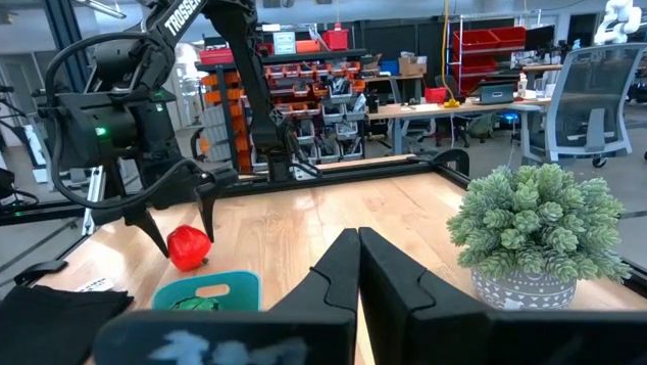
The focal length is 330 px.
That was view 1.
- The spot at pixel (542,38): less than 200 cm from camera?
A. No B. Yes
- A.
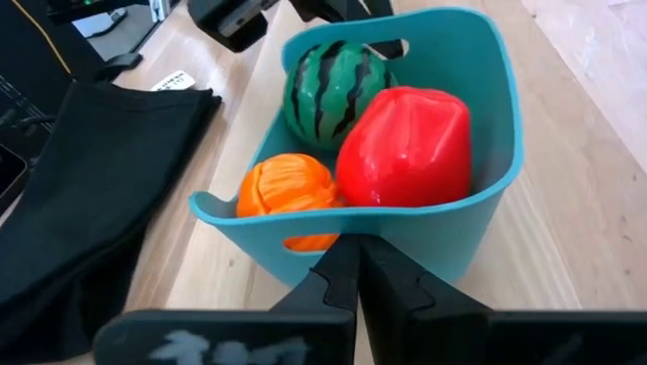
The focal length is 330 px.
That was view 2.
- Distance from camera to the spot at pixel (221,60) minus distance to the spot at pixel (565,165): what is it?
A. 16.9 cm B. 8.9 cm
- A.
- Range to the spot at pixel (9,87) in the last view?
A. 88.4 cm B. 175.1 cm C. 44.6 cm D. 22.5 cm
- B.
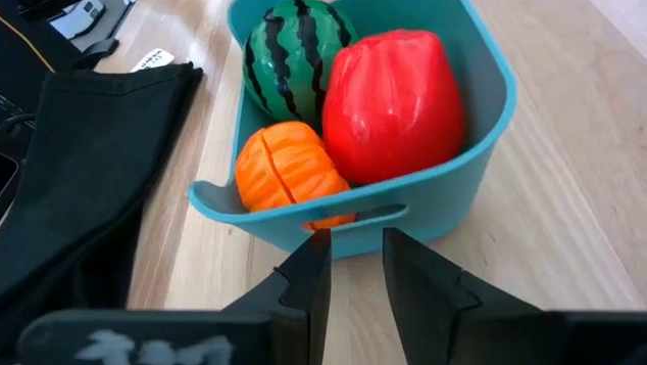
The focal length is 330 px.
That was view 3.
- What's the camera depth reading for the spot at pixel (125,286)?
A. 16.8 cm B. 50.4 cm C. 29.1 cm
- A.
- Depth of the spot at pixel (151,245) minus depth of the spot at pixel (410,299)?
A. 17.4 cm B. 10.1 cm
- B.
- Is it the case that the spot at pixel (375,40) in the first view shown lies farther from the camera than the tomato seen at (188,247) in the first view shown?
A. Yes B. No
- A.
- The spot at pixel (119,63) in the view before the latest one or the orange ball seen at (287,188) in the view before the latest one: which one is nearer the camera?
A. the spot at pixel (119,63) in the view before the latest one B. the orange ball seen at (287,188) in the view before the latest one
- B.
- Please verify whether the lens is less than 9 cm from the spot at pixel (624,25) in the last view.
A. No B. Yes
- A.
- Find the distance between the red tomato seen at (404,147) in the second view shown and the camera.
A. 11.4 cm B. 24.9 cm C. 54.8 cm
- A.
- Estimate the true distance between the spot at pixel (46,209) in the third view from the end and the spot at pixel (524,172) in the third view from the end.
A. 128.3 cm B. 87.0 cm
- B.
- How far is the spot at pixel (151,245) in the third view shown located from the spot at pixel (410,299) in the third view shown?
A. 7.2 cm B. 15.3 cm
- B.
